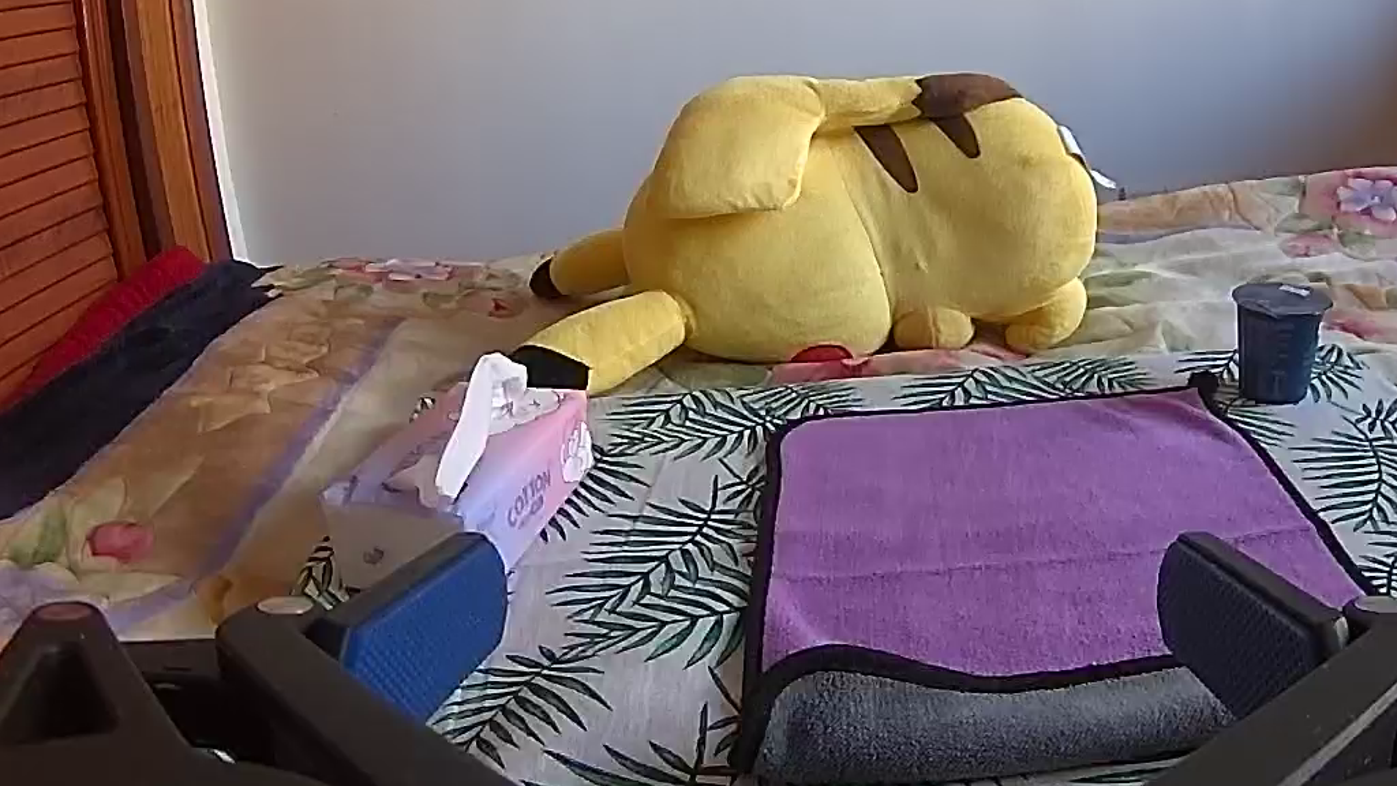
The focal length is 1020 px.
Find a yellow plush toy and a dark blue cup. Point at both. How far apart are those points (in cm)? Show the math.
Yellow plush toy: pixel (802, 214), depth ~ 76.9 cm
Dark blue cup: pixel (1280, 318), depth ~ 60.2 cm
Difference in the image plane ~ 31.7 cm
Depth difference = 76.9 - 60.2 = 16.7 cm
Distance = sqrt(difference in the image plane**2 + depth difference**2) = sqrt(31.7**2 + 16.7**2) = 35.8 cm
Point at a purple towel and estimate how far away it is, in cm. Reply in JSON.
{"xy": [969, 553], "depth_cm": 47.9}
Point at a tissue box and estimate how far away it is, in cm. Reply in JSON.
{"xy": [530, 467], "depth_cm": 50.2}
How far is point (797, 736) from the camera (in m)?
0.336
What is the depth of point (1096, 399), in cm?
64.8
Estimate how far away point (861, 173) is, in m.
0.800
